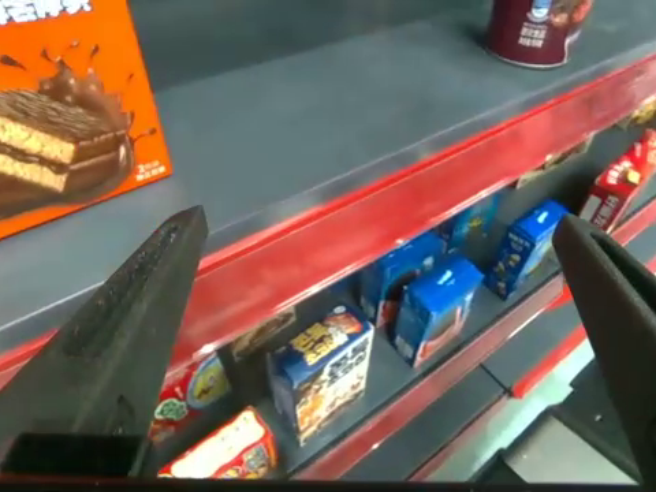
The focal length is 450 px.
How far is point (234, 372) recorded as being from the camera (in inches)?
22.77

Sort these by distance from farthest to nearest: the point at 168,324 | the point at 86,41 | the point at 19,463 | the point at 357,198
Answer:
the point at 357,198
the point at 86,41
the point at 168,324
the point at 19,463

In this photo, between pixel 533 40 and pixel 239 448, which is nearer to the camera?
pixel 533 40

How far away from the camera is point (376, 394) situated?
0.59m

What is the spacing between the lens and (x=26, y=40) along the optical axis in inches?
6.35

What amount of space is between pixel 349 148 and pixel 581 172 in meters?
0.79

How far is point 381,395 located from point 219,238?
1.529 ft

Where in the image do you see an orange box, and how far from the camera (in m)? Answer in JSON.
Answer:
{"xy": [15, 123], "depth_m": 0.173}

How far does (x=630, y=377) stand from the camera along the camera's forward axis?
88 mm

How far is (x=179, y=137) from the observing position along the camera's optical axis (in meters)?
0.25

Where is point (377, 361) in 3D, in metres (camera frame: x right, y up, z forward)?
(0.071, -0.162, 0.623)

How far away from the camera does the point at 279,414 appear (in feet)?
1.74

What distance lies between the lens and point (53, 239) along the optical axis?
195 mm

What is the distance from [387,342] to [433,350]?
0.221 ft

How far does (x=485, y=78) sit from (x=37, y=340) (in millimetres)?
296

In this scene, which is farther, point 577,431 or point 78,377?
point 577,431

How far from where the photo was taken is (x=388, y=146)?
0.24 m

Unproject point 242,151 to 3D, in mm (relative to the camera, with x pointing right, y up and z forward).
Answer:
(-45, 51, 241)
